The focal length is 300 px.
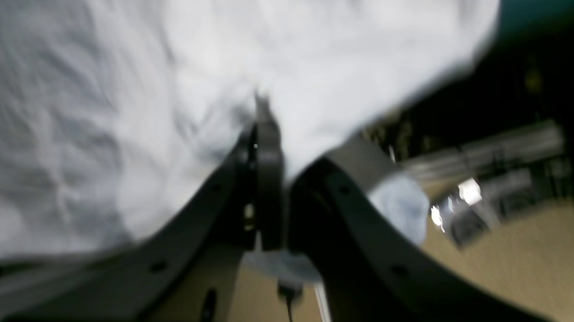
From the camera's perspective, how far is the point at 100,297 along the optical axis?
5.0 centimetres

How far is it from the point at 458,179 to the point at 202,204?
2.791 feet

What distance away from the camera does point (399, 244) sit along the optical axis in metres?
0.064

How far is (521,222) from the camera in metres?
0.743

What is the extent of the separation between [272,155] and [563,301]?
3.127ft

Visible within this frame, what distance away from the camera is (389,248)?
63mm

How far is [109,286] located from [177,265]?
12 millimetres

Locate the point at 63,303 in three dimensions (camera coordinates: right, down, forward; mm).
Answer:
(-37, 23, 49)

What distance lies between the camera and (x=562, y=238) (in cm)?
71.6

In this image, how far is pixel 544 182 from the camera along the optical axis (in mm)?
727

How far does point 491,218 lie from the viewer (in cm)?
76.5

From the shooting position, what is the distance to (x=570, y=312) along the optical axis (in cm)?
70.2

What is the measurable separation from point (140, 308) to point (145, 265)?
12 mm

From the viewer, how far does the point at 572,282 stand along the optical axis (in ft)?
2.313

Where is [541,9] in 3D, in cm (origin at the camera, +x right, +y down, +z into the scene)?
(14.1, -8.4, 16.7)

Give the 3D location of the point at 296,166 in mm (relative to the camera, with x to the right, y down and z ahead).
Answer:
(3, 2, 94)
